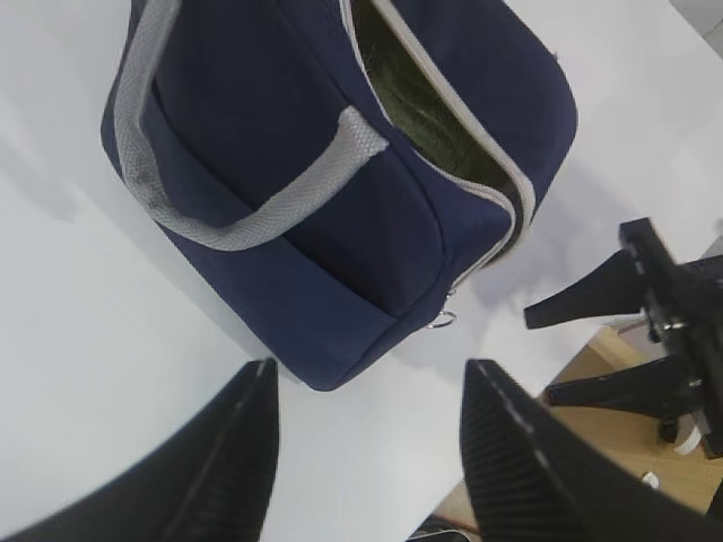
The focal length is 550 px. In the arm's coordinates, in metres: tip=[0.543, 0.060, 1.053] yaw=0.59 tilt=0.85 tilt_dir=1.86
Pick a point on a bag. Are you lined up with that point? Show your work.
Bag: pixel (340, 226)
Where the gripper would land, going straight down: (229, 469)
Error right in the image: about 0.016 m
Error up in the image: about 0.085 m
Image right, in the arm's axes = (cos(yaw), sin(yaw)) = (cos(0.59), sin(0.59)) = (0.831, 0.556)
Image up, in the arm's axes = (-sin(yaw), cos(yaw)) = (-0.556, 0.831)
Move = error right * image right + error up * image up = 0.016 * (0.831, 0.556) + 0.085 * (-0.556, 0.831) = (-0.034, 0.080) m
Goal = tip + move = (0.543, 0.060) + (-0.034, 0.080) = (0.509, 0.140) m
Distance to move = sqrt((-0.034)^2 + 0.080^2) = 0.087 m
Lined up (within 0.02 m)? 0.087 >= 0.02, so no
